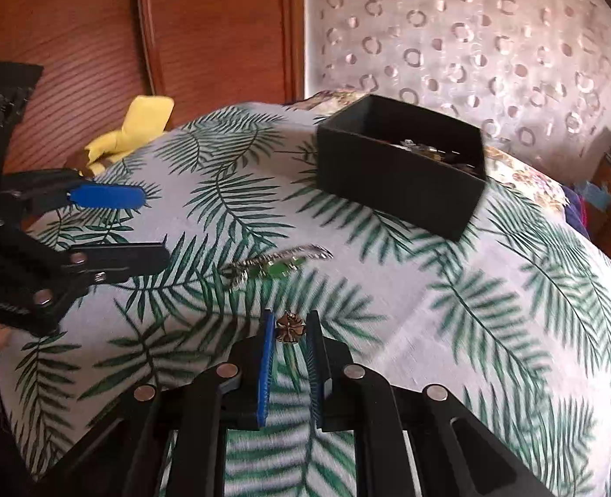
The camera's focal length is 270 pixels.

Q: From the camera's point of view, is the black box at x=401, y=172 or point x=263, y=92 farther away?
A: point x=263, y=92
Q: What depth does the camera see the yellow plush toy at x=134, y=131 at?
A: 0.461 m
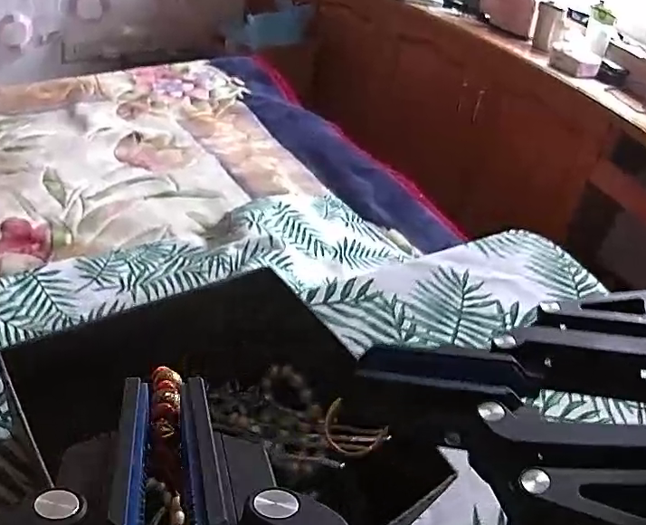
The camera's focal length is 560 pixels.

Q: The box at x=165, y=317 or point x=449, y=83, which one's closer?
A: the box at x=165, y=317
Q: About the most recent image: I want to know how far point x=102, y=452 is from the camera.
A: 0.093 m
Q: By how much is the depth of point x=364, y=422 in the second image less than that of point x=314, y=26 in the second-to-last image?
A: 1.467 m
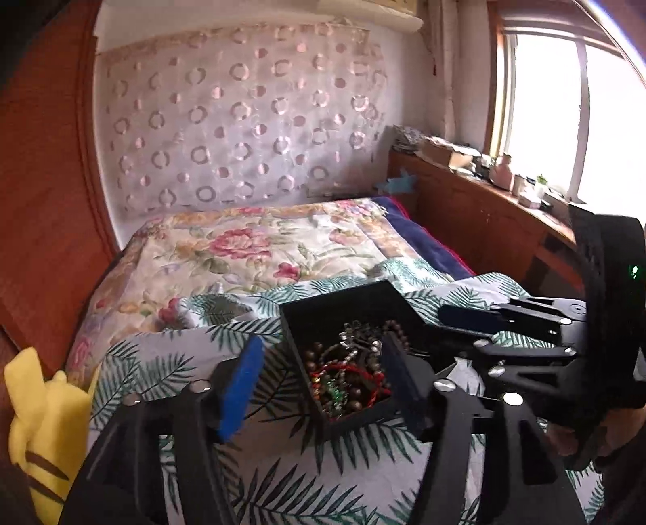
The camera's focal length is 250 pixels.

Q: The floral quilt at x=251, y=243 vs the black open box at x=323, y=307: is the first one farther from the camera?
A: yes
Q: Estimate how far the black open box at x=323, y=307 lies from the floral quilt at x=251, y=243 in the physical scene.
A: 0.824 m
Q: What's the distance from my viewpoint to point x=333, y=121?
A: 1.700 m
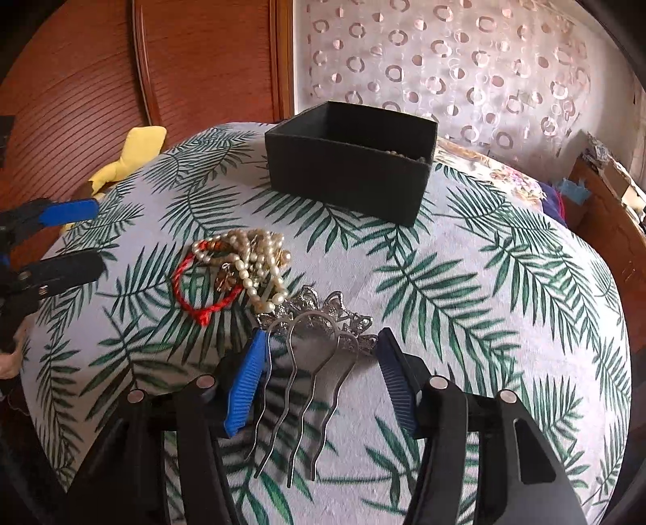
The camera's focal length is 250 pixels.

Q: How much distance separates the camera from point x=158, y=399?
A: 0.063 m
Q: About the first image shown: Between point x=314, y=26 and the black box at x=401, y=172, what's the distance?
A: 2.278 m
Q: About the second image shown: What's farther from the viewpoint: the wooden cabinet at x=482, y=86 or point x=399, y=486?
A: the wooden cabinet at x=482, y=86
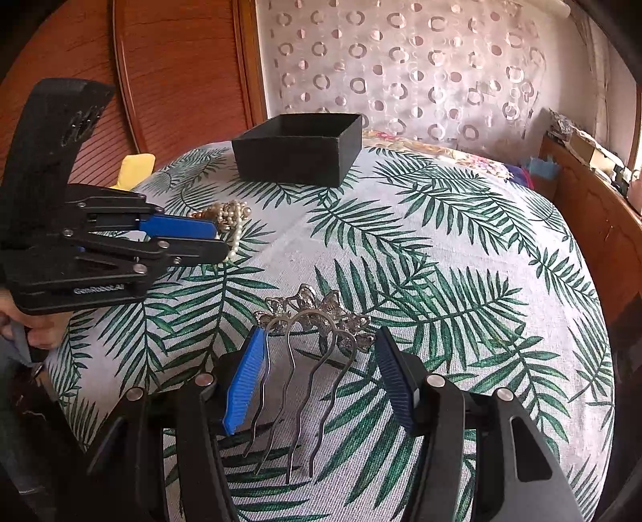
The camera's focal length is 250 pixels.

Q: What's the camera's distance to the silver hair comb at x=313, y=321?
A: 0.126 m
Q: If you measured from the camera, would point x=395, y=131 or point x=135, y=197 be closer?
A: point x=135, y=197
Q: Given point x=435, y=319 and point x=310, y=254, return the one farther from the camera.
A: point x=310, y=254
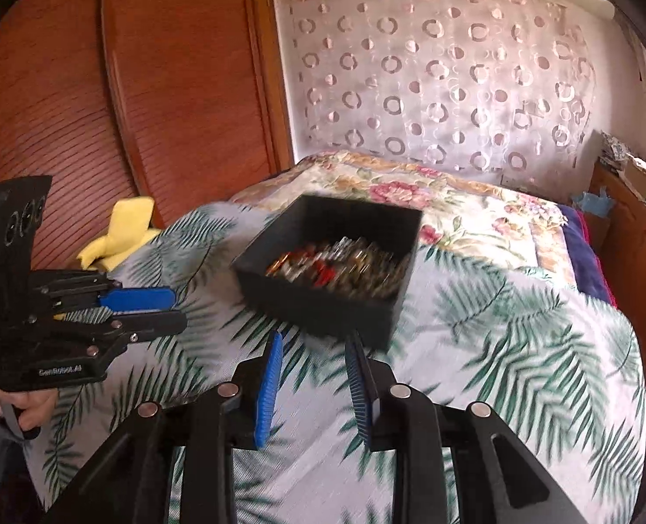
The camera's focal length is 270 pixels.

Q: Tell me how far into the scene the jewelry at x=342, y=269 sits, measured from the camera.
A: 0.227 m
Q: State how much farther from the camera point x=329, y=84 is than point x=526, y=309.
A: 1.570 m
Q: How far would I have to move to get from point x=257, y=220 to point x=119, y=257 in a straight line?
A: 0.425 m
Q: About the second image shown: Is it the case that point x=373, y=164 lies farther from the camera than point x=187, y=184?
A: yes
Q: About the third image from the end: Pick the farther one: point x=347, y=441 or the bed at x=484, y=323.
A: the bed at x=484, y=323
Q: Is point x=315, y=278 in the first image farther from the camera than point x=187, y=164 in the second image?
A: no
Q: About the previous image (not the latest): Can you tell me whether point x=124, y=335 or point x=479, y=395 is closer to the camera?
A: point x=479, y=395
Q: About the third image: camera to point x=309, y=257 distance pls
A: 0.927 m
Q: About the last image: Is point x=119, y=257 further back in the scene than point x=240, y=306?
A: yes
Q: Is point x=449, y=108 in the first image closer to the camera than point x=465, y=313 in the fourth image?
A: no
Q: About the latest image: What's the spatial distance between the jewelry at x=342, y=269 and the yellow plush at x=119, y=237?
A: 0.563 m
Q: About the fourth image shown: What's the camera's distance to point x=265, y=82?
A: 0.953 m
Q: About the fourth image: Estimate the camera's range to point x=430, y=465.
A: 0.041 m
